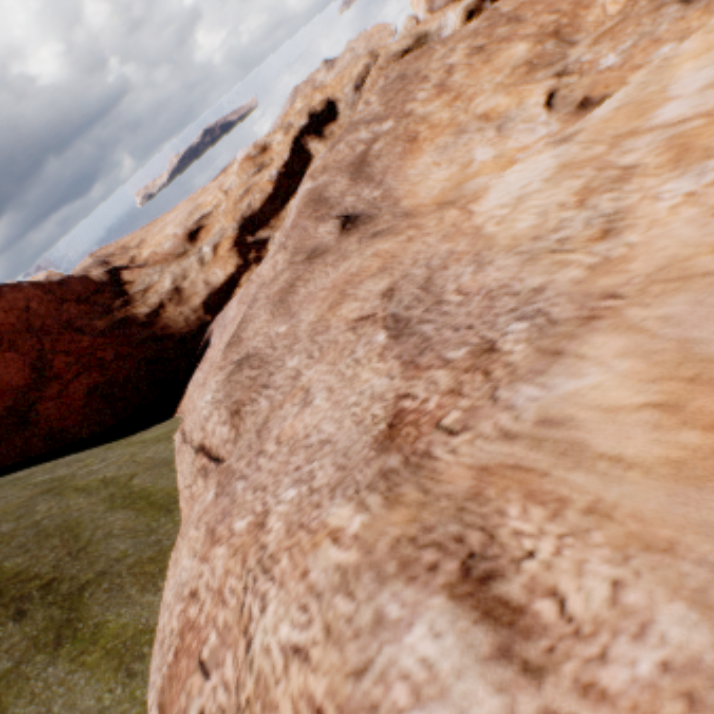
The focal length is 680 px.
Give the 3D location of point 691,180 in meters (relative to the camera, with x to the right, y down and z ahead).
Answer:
(4.20, -2.24, 9.74)

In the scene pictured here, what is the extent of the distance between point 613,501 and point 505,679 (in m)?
1.73

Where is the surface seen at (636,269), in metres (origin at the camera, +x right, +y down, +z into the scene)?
(3.15, -0.98, 8.58)

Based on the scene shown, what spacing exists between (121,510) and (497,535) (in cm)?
944

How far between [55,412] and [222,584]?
66.3 feet

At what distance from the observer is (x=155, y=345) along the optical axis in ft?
94.1

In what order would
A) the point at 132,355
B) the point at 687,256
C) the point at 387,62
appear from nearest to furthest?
the point at 687,256 → the point at 132,355 → the point at 387,62

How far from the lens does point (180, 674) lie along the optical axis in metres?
7.27

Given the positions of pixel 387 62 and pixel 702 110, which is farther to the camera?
pixel 387 62

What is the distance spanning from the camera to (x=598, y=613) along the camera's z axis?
4685 mm

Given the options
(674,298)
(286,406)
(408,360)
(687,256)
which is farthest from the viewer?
(286,406)

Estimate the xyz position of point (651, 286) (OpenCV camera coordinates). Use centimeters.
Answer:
(315, -75, 815)

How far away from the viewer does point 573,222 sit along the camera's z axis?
10.6m

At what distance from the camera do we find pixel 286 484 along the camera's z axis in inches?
331

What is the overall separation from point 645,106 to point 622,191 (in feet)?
9.08

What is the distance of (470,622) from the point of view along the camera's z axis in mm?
5037

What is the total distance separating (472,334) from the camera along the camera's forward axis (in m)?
9.22

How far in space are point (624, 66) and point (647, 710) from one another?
17.7 m

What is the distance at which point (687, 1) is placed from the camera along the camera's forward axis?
1978 centimetres

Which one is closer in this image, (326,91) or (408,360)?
(408,360)

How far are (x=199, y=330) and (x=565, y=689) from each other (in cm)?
2732

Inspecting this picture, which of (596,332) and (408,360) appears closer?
(596,332)

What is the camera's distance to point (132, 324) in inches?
1203
